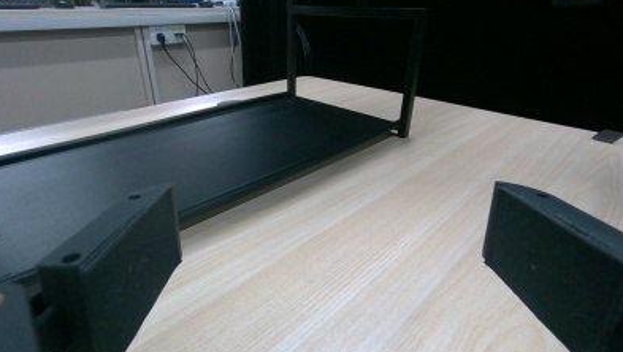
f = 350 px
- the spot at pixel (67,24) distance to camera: 130 cm
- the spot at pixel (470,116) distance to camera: 51 cm
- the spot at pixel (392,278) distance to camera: 21 cm
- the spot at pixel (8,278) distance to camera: 20 cm
